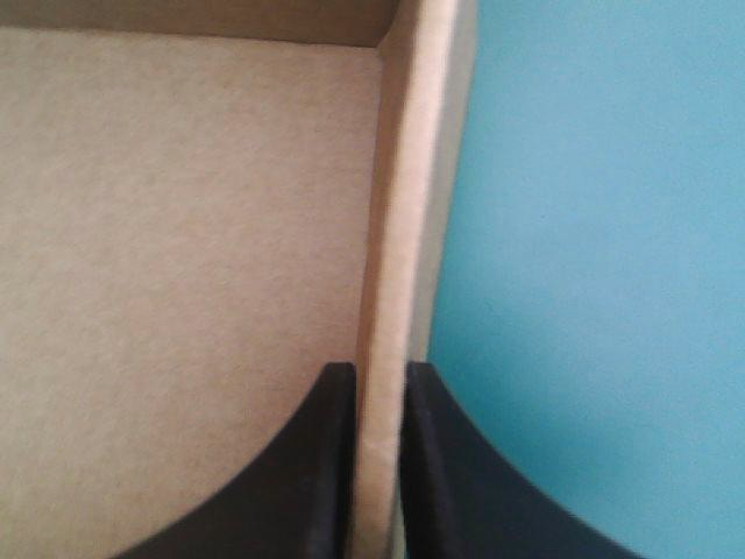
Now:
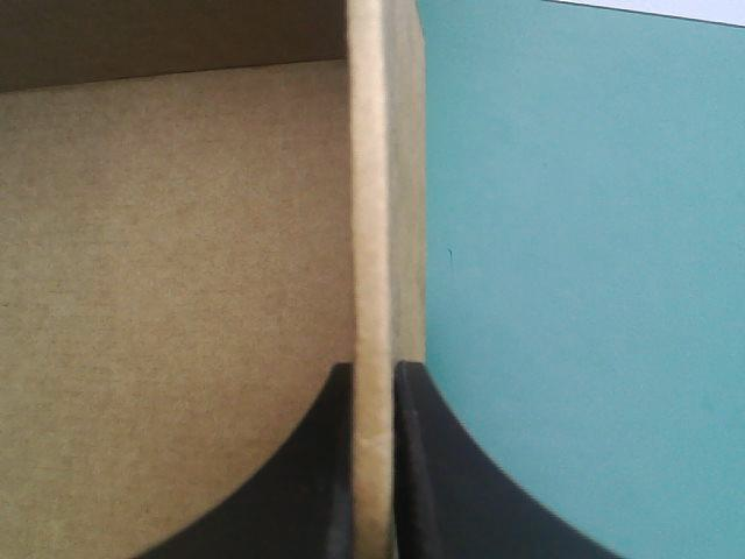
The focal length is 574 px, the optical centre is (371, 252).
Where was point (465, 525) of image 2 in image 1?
on the gripper
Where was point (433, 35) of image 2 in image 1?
out of view
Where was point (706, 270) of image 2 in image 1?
out of view
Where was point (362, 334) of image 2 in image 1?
moved
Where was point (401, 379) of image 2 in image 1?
on the gripper
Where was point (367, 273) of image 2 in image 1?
moved
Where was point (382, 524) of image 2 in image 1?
moved
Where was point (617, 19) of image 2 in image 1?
out of view
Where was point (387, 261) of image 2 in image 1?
moved
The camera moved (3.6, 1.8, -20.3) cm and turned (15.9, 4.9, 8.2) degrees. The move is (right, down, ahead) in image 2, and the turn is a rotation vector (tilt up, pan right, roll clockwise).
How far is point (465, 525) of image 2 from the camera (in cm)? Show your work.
Same point in image 1: it moves with the camera, so can't triangulate
Depth ≈ 6.6 cm
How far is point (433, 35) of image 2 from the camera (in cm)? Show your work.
Same point in image 1: out of view, so can't triangulate
Depth ≈ 44.6 cm
